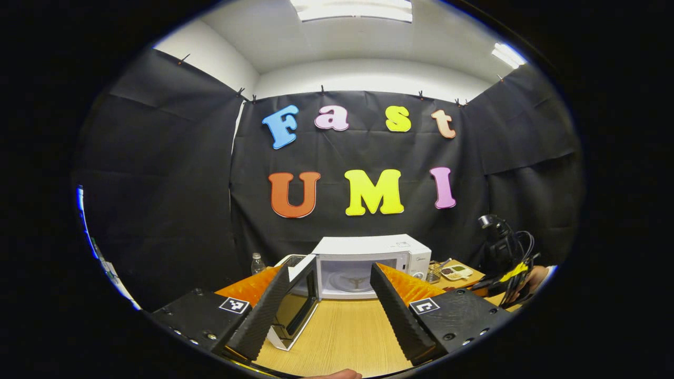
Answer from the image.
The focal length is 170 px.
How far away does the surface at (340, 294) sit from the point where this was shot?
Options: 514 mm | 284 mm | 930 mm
514 mm

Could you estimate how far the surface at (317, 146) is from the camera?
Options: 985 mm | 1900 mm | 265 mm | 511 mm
985 mm

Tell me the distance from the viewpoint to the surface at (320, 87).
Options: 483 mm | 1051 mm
1051 mm

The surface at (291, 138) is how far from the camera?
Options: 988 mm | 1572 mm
988 mm

